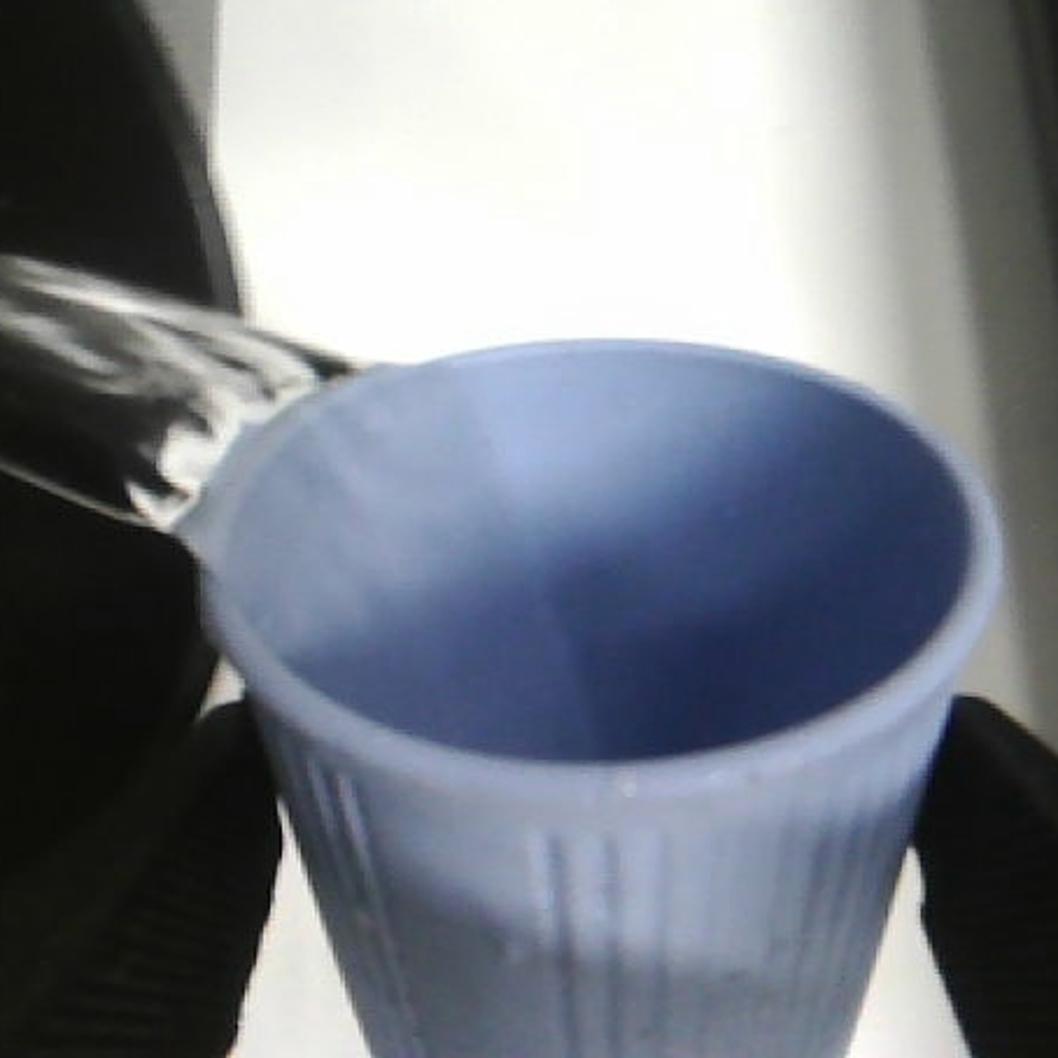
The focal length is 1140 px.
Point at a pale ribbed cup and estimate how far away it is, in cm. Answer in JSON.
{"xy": [595, 628], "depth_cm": 15.3}
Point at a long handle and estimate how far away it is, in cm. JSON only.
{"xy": [110, 392], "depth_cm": 12.6}
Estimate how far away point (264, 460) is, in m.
0.115
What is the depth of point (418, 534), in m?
0.135
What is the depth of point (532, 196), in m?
0.419
